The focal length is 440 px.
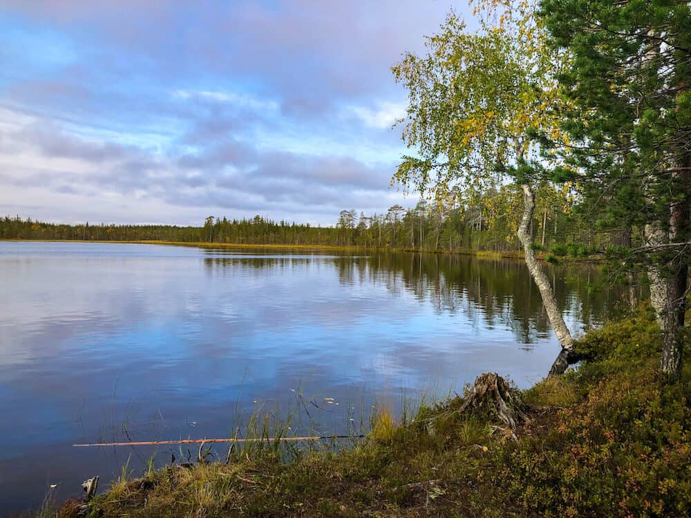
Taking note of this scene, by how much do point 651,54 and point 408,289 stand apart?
32.8 metres

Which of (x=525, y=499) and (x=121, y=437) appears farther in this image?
(x=121, y=437)

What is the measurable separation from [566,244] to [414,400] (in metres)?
6.68

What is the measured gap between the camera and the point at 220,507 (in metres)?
6.27

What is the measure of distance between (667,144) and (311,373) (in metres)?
11.7

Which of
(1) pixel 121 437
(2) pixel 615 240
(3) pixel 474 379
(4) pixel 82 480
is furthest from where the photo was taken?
(2) pixel 615 240

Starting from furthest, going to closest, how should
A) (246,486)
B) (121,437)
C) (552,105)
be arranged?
(552,105), (121,437), (246,486)

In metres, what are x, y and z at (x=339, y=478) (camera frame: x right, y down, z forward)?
(-0.10, 3.58, 7.20)

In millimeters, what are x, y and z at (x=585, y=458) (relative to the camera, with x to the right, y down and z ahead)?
(3580, 2983, 6602)

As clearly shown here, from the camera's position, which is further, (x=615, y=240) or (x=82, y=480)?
(x=615, y=240)

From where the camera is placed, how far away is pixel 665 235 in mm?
9031

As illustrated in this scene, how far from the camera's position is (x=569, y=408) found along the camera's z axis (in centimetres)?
895

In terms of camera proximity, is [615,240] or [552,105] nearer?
[552,105]

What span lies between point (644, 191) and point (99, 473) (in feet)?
37.7

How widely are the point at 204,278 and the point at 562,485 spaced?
4471 centimetres

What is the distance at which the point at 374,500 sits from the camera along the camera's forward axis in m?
6.58

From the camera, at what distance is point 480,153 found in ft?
53.9

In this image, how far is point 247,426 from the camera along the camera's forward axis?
1012 cm

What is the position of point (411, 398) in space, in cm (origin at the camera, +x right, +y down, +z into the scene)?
(190, 401, 1276)

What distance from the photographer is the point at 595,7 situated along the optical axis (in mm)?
7102

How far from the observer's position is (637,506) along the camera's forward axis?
218 inches

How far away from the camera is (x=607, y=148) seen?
26.1 ft

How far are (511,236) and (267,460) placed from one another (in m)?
15.2
